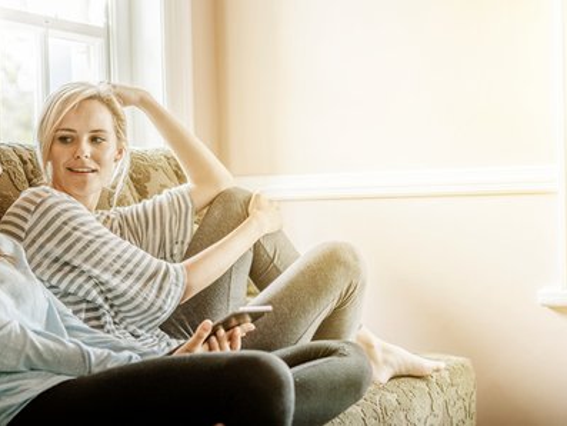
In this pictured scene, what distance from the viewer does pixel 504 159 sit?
11.4 ft

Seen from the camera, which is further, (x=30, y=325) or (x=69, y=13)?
(x=69, y=13)

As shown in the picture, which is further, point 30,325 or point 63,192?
point 63,192

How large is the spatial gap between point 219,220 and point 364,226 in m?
1.02

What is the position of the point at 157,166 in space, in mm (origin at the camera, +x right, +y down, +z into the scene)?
(-313, -116, 3025)

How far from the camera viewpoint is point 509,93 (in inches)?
136

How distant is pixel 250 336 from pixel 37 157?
23.0 inches

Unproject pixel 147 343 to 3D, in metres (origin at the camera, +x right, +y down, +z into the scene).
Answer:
(-0.27, 0.26, 2.42)

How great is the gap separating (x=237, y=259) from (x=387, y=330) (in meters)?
1.12

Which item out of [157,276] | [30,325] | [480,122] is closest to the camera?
[30,325]

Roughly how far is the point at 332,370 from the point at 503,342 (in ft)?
4.83

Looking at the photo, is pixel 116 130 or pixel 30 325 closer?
pixel 30 325

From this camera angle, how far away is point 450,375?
3.01 metres

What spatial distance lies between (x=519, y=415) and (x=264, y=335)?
133 centimetres

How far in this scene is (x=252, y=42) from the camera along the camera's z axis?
3.86 metres

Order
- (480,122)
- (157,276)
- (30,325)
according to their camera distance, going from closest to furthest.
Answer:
1. (30,325)
2. (157,276)
3. (480,122)

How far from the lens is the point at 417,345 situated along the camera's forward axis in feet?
11.9

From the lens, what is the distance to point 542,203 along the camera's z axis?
11.2 feet

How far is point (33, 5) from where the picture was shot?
3.38 meters

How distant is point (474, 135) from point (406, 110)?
22 centimetres

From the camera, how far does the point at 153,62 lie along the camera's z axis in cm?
376

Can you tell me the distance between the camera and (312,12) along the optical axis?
12.3ft

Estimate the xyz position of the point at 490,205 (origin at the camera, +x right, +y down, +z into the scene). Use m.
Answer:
(0.59, -0.02, 3.49)
